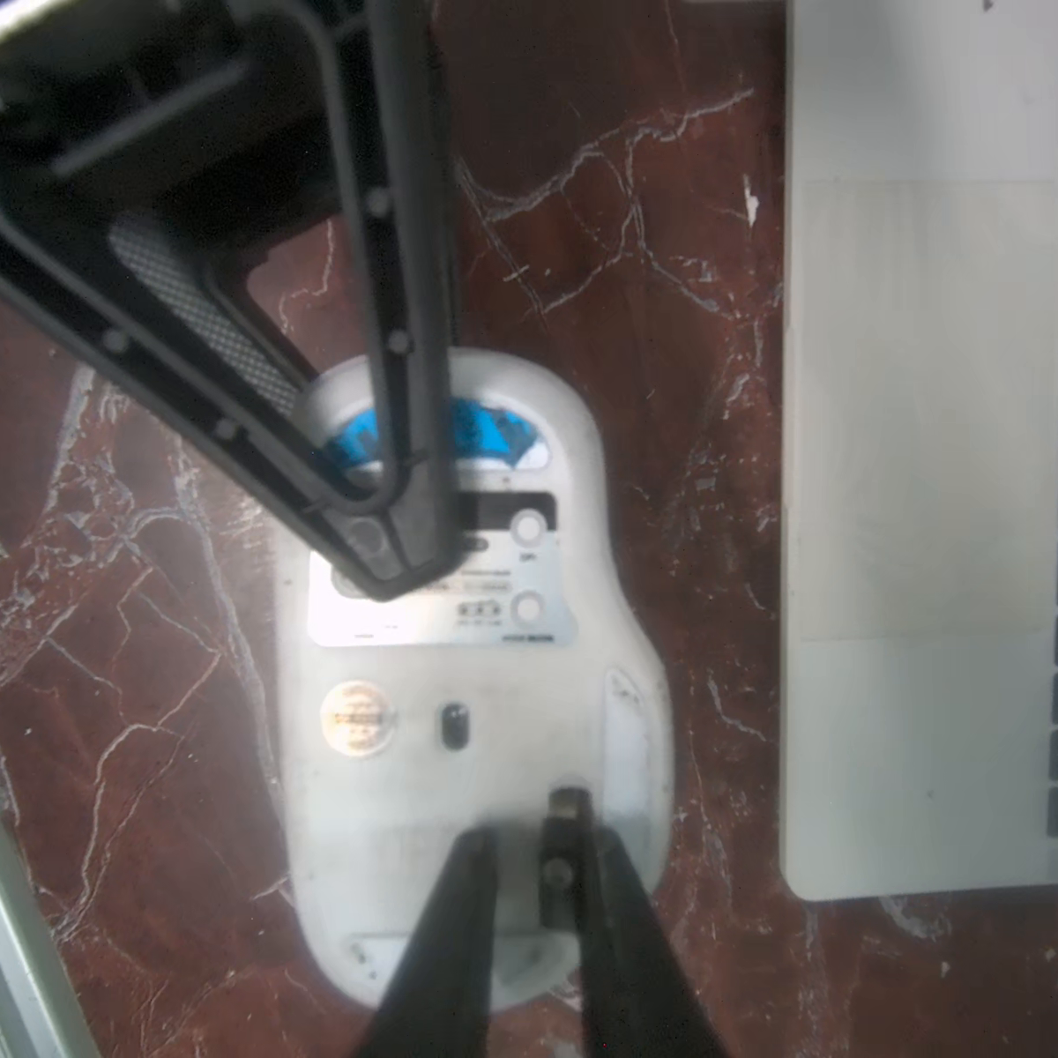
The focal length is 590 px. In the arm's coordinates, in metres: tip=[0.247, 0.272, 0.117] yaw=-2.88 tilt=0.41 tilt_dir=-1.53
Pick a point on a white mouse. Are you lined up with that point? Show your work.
White mouse: pixel (469, 698)
Where the gripper would land: (536, 859)
Offset right in the image ~ -0.011 m
Offset up in the image ~ 0.025 m
Image right, in the arm's axes = (cos(yaw), sin(yaw)) = (cos(-2.88), sin(-2.88)) = (-0.966, -0.259)
Image up, in the arm's axes = (-sin(yaw), cos(yaw)) = (0.259, -0.966)
Move = offset right * image right + offset up * image up = -0.011 * (-0.966, -0.259) + 0.025 * (0.259, -0.966) = (0.017, -0.021) m
New position = tip + move = (0.247, 0.272) + (0.017, -0.021) = (0.264, 0.251) m
Length of the move = sqrt(0.017**2 + (-0.021)**2) = 0.027 m
Lined up (within 0.02 m)? 0.027 >= 0.02, so no
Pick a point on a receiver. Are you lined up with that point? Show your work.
Receiver: pixel (566, 826)
Where the gripper would land: (536, 859)
Offset right in the image ~ 0.004 m
Offset up in the image ~ 0.007 m
Image right, in the arm's axes = (cos(yaw), sin(yaw)) = (cos(-2.88), sin(-2.88)) = (-0.966, -0.259)
Image up, in the arm's axes = (-sin(yaw), cos(yaw)) = (0.259, -0.966)
Move = offset right * image right + offset up * image up = 0.004 * (-0.966, -0.259) + 0.007 * (0.259, -0.966) = (-0.002, -0.008) m
New position = tip + move = (0.247, 0.272) + (-0.002, -0.008) = (0.245, 0.264) m
Length of the move = sqrt((-0.002)**2 + (-0.008)**2) = 0.008 m
Lined up (within 0.02 m)? 0.008 < 0.02, so yes
